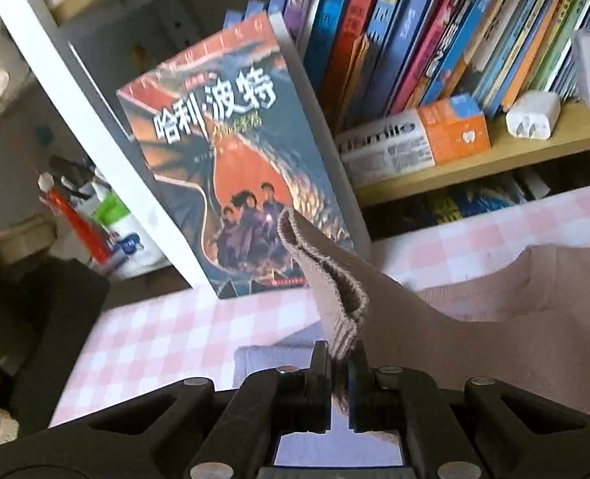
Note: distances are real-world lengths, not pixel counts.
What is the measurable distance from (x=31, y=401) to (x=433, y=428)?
497 millimetres

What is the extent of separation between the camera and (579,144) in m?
0.316

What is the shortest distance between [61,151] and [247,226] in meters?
0.574

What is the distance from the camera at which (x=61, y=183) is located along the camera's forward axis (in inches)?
26.02

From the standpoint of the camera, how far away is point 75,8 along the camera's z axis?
0.295 meters

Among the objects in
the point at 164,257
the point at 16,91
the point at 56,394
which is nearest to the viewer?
the point at 16,91

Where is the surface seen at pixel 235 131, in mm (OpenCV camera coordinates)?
(-47, -85, 321)

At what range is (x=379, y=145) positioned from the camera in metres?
0.370

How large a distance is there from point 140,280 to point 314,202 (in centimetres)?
34.2

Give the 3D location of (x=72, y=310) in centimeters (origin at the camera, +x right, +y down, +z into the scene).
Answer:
(-29.7, 9.1, 49.9)

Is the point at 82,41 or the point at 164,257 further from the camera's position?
the point at 164,257

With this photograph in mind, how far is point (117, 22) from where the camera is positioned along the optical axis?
1.364 feet

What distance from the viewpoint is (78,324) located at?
19.69 inches

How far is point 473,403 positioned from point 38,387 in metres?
0.502

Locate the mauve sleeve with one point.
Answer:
(332,292)

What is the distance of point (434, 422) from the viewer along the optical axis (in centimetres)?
6.8

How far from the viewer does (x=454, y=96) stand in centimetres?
38.5

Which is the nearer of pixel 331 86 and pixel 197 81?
pixel 197 81
